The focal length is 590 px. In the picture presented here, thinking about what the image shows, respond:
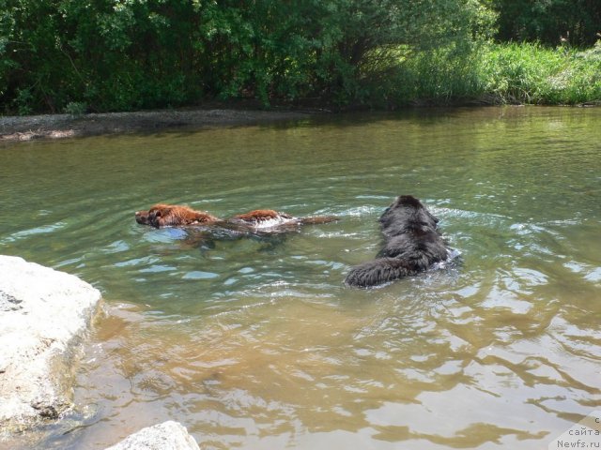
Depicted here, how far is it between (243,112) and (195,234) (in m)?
12.9

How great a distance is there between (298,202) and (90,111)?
13.3 metres

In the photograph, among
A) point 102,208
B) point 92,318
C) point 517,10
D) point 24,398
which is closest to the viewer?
point 24,398

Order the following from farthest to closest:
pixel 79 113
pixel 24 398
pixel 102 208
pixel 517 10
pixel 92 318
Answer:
pixel 517 10 > pixel 79 113 > pixel 102 208 > pixel 92 318 > pixel 24 398

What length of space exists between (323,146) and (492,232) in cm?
683

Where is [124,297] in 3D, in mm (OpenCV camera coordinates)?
(-1622, 670, 5469)

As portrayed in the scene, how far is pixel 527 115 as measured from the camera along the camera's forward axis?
56.3 ft

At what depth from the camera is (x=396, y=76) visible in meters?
20.7

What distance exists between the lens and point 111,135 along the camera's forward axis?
16297 millimetres

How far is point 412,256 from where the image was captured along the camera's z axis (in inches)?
217

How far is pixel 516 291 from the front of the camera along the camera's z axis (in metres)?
5.14

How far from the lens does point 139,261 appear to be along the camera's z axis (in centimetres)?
636

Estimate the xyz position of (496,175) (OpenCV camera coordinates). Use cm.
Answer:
(316, -80, 958)

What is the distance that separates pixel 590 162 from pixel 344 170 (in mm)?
4210

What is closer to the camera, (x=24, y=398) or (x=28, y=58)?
(x=24, y=398)

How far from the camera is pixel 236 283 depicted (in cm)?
562

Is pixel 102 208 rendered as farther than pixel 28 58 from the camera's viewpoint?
No

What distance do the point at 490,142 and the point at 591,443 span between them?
1039cm

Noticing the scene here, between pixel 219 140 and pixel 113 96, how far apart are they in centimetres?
660

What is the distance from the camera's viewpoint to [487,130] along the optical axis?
47.8 feet

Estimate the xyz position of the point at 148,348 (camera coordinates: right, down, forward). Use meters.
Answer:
(-1.14, 0.93, 4.45)

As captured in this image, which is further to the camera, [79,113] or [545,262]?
[79,113]

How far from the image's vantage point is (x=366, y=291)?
17.0ft
